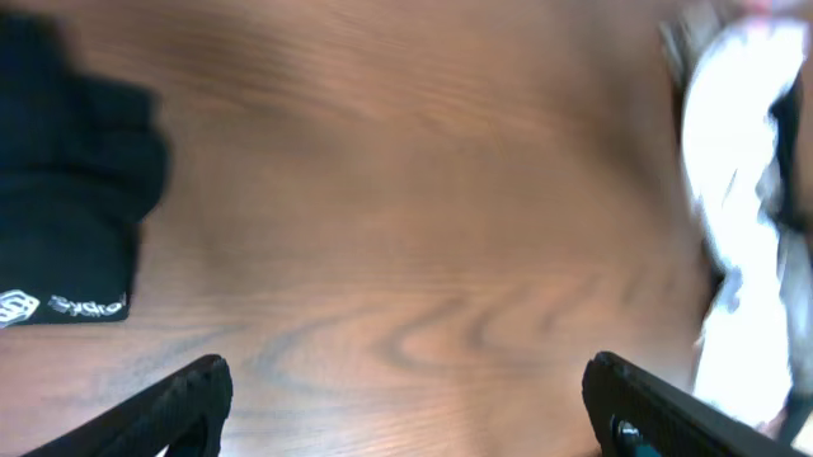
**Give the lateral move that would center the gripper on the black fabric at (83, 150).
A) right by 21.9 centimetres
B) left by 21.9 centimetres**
B

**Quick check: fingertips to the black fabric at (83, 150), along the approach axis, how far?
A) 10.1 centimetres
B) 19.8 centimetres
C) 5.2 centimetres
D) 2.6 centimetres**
B

